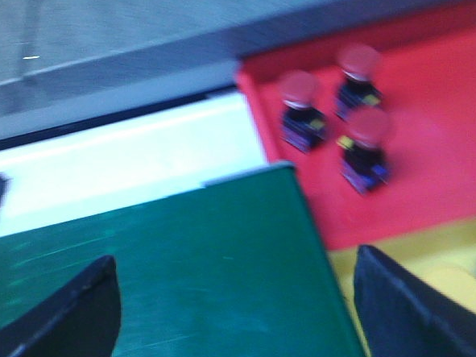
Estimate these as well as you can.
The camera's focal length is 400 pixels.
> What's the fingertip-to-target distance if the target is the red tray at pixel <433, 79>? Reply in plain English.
From the end effector fingertips to the red tray at pixel <433, 79> it is 41.9 centimeters.
